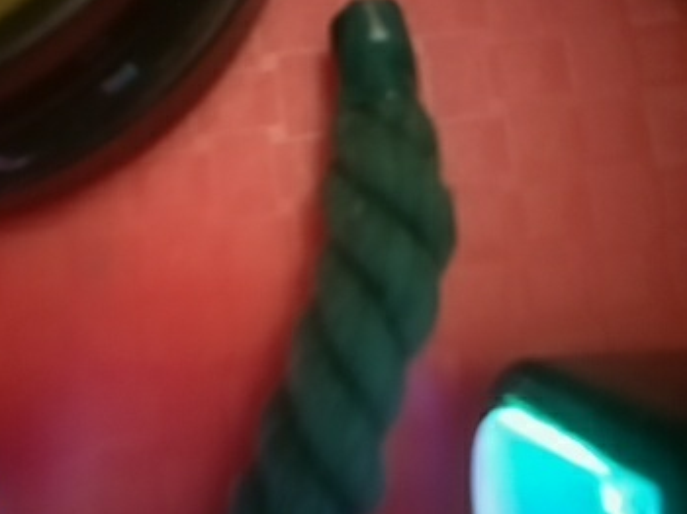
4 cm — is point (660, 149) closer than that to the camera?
no
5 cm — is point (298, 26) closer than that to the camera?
no
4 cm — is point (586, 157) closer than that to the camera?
no
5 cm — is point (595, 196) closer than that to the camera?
no
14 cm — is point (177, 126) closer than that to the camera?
yes
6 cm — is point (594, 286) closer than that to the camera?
no
